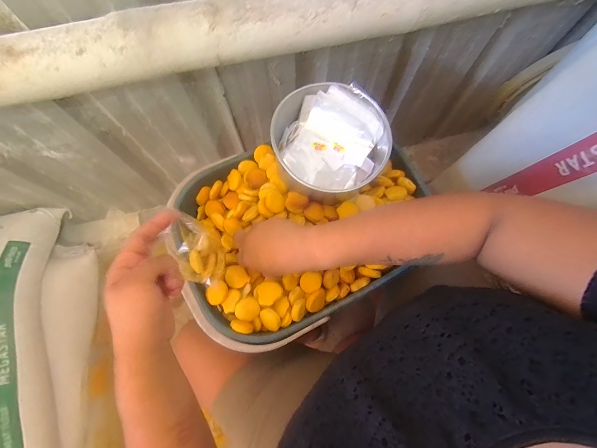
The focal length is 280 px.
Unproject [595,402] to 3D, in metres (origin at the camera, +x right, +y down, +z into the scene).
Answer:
(0.144, 0.087, 0.134)

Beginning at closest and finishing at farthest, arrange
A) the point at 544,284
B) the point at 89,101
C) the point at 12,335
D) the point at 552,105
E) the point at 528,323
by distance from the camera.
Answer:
the point at 528,323
the point at 544,284
the point at 552,105
the point at 89,101
the point at 12,335

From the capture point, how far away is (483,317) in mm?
199

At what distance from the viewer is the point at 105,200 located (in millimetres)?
768

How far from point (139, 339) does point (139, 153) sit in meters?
0.567

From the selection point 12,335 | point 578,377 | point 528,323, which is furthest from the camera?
point 12,335

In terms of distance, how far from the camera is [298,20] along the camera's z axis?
14.05 inches

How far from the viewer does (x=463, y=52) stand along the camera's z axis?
1.929 feet

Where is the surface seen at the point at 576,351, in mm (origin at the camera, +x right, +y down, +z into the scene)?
(154, 70, 152)

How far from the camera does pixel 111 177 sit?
2.212 ft

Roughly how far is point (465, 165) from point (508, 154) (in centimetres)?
8.0

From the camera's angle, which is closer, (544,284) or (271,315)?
(544,284)

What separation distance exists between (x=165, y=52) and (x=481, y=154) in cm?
48.5

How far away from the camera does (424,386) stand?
0.189 meters

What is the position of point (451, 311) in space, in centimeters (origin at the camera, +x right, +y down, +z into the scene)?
(12.2, 7.0, 22.0)

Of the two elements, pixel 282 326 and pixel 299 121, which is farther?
pixel 299 121

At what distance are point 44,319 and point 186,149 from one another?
52.1 centimetres

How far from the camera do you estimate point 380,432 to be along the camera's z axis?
17.8 cm

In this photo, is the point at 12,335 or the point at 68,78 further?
the point at 12,335

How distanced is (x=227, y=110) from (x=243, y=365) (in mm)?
482

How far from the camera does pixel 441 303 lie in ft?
0.779

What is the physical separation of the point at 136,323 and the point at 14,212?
76.0cm

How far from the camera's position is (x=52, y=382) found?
0.624m
